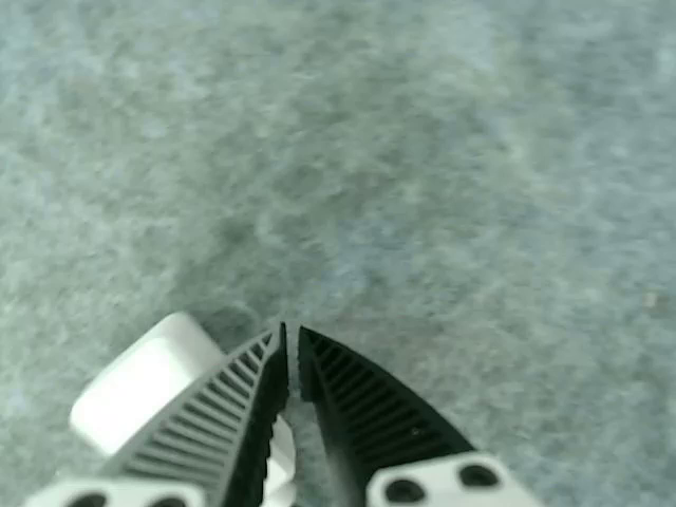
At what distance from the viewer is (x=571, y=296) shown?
0.448ft

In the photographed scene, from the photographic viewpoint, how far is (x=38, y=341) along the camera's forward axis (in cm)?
12.6

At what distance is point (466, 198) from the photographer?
13.1 cm

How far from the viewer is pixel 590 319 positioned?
0.453 ft

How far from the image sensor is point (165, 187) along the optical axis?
0.12 m

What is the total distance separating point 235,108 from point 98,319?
0.07m

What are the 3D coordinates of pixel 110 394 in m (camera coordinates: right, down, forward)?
(-0.049, 0.031, 0.105)

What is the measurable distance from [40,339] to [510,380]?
0.425 ft

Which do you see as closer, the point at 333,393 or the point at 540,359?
the point at 333,393

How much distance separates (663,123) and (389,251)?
8.5cm

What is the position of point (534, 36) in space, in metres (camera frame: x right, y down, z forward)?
(0.053, -0.058, 0.128)

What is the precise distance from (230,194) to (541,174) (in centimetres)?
8.5

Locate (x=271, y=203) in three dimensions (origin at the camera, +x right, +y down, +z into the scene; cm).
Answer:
(-1.7, -1.3, 12.7)

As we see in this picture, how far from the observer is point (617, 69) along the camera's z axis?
0.13 metres

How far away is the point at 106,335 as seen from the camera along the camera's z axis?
5.02 inches

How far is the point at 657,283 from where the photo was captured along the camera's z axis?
0.14m

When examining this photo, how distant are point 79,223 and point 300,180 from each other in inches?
2.29

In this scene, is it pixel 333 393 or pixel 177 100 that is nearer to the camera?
pixel 333 393

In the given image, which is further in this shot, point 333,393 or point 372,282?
point 372,282

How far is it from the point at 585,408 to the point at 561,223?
0.181ft

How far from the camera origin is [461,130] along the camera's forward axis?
0.424 feet
